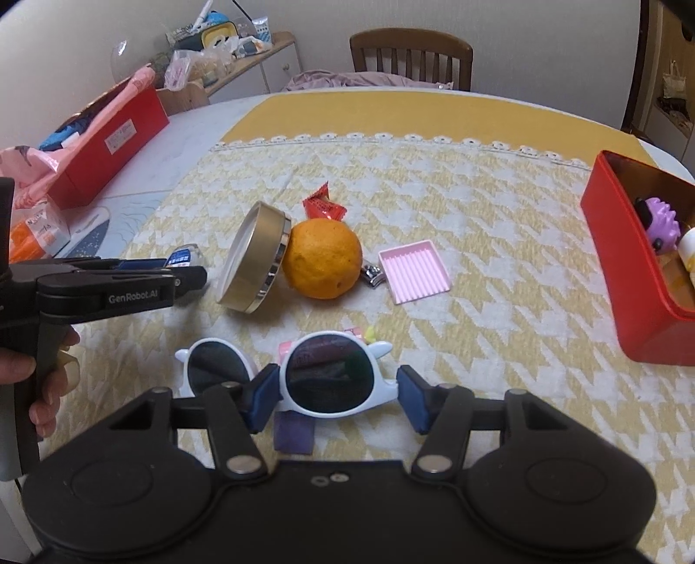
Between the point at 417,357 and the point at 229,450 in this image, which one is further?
the point at 417,357

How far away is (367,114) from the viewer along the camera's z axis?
0.402 meters

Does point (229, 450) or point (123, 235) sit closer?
point (229, 450)

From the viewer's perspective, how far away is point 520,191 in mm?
272

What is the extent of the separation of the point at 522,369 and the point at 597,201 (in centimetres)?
18.0

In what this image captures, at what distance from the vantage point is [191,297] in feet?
0.835

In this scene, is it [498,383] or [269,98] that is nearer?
[498,383]

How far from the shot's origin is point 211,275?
26.6 cm

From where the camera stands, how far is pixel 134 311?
0.495 ft

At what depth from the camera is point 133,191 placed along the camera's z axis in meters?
0.414

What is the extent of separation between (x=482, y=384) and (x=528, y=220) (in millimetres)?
162

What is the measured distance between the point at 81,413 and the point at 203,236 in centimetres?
21.0

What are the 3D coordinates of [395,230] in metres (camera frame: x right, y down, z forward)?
(0.046, -0.055, 0.262)

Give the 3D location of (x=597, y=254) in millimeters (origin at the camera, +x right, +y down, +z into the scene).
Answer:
(226, -37, 216)

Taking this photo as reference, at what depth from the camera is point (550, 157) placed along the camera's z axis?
299 millimetres

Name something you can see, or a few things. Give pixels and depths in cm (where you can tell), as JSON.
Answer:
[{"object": "red box", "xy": [626, 256]}, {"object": "red wrapper", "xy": [324, 208], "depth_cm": 26.1}, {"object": "pink tray", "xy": [414, 271], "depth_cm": 23.2}, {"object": "orange", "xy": [322, 258], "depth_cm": 19.6}]

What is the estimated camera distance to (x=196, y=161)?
1.357ft

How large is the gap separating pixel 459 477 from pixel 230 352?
0.390ft
